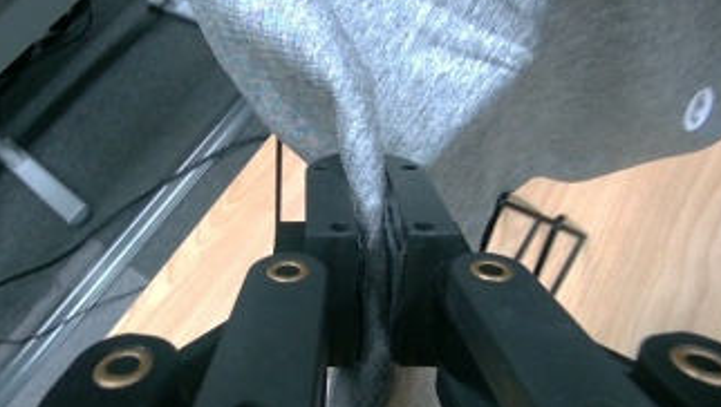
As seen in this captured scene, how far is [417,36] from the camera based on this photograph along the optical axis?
4.34 inches

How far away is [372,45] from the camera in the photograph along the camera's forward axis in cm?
11.1

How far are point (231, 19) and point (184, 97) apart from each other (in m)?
1.560

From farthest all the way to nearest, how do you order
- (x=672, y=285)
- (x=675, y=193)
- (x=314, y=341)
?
1. (x=675, y=193)
2. (x=672, y=285)
3. (x=314, y=341)

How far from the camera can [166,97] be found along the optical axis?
5.069ft

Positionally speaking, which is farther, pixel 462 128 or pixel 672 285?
pixel 672 285

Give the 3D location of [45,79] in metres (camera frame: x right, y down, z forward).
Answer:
(-1.170, -0.462, 1.718)

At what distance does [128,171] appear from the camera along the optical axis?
55.61 inches

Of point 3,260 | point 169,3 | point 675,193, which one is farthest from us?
point 169,3

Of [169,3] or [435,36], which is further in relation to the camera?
[169,3]

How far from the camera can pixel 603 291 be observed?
1.171 feet

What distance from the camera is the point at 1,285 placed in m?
1.282

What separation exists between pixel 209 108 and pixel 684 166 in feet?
4.395

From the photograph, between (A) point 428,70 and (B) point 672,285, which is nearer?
(A) point 428,70

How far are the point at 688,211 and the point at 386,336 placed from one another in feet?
1.220

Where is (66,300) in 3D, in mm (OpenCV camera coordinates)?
(-776, 257, 1222)

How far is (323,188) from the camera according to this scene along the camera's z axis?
9.5 centimetres

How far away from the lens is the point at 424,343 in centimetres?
8.7

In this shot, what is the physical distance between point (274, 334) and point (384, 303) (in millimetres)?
33

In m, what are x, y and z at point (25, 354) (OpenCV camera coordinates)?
(-0.847, 0.383, 1.164)

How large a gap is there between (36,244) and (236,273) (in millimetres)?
1233

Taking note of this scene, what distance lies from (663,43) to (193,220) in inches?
49.40

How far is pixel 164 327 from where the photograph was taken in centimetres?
40.3
